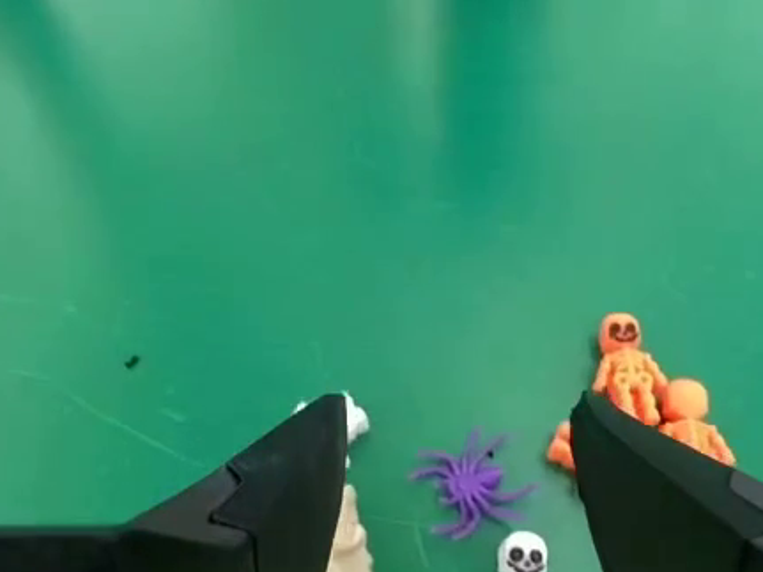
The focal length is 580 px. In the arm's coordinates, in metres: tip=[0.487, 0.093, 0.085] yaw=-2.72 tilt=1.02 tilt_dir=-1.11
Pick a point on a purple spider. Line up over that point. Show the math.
Purple spider: at (461, 479)
Spot straight below the gripper: (461, 529)
Offset right in the picture ≈ 0.000 m
Offset up in the picture ≈ 0.014 m
Picture right, in the arm's axes = (cos(yaw), sin(yaw)) = (cos(-2.72), sin(-2.72)) = (-0.912, -0.409)
Picture up, in the arm's axes = (-sin(yaw), cos(yaw)) = (0.409, -0.912)
Move = offset right × picture right + offset up × picture up = 0.000 × (-0.912, -0.409) + 0.014 × (0.409, -0.912) = (0.006, -0.013) m
Target = tip + move = (0.487, 0.093) + (0.006, -0.013) = (0.493, 0.080) m
Length of the move = √(0.006² + (-0.013)²) = 0.014 m
Lined up already (within 0.02 m)? 0.014 < 0.02, so yes
